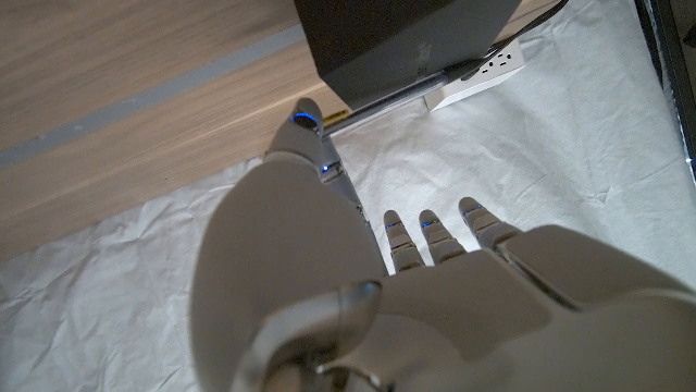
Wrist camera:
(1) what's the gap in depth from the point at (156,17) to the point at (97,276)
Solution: Subtracting the depth of the point at (156,17) from that of the point at (97,276) gives 0.326 m.
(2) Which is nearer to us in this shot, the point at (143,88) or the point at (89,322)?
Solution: Weighing the point at (143,88) against the point at (89,322) for camera distance, the nearer is the point at (143,88).
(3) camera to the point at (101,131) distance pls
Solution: The point at (101,131) lies at roughly 0.203 m from the camera.
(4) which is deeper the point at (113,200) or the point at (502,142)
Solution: From the camera's viewpoint, the farther of the point at (113,200) and the point at (502,142) is the point at (502,142).
